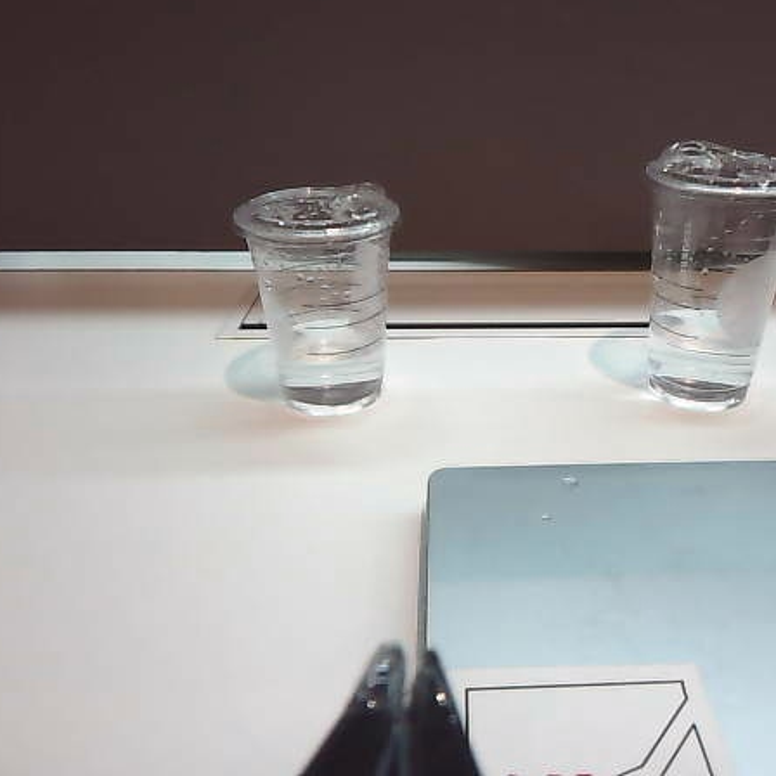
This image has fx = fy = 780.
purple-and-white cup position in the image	not visible
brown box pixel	no brown box in view
cup position in the image	column 319, row 300
